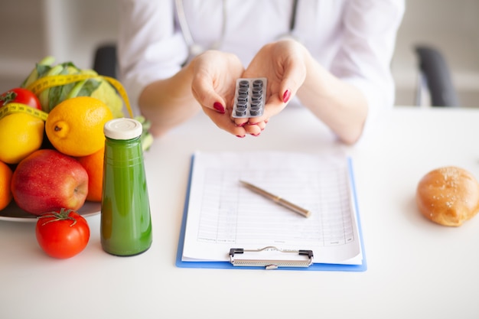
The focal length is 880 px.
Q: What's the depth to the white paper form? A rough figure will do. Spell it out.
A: One thousand one hundred forty-seven millimetres
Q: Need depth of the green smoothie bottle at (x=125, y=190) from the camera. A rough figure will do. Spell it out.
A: One thousand thirty-five millimetres
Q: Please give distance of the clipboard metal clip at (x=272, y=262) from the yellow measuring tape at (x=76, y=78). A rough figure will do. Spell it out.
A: Three hundred eighty-three millimetres
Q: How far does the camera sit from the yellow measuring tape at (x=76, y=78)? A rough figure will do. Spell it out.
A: One thousand two hundred nine millimetres
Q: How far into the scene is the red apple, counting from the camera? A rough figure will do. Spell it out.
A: One thousand seventy millimetres
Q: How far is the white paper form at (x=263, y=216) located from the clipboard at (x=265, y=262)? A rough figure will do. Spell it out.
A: One hundred millimetres
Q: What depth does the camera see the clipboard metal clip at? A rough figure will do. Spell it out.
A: One thousand fifty-nine millimetres
